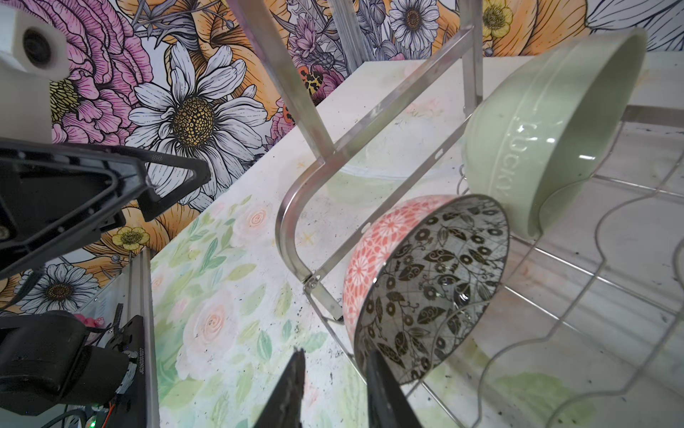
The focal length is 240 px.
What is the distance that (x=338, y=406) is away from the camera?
0.711 feet

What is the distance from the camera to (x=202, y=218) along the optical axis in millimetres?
536

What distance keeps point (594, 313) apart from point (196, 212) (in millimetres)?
706

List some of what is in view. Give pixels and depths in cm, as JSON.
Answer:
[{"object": "coral-patterned bowl", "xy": [426, 289], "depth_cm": 19.0}, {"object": "pale green bowl", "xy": [548, 141], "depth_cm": 11.6}]

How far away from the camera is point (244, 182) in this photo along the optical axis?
546 millimetres

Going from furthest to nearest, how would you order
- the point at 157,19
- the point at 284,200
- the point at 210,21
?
the point at 210,21
the point at 157,19
the point at 284,200

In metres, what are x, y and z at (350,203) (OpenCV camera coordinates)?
(0.023, -0.032, 0.358)

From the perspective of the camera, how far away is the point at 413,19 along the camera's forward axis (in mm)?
510

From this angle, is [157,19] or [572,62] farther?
[157,19]

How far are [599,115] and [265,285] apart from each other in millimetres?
362

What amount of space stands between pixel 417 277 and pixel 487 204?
8.1cm

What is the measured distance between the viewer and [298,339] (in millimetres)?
271

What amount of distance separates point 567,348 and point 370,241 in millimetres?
177

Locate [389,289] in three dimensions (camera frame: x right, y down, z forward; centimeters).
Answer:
(4.1, 4.5, 18.4)

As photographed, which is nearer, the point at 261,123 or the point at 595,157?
the point at 595,157

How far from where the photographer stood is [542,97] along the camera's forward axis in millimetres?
121

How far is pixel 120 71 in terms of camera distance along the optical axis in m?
0.44

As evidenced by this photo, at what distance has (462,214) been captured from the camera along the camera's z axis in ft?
0.49
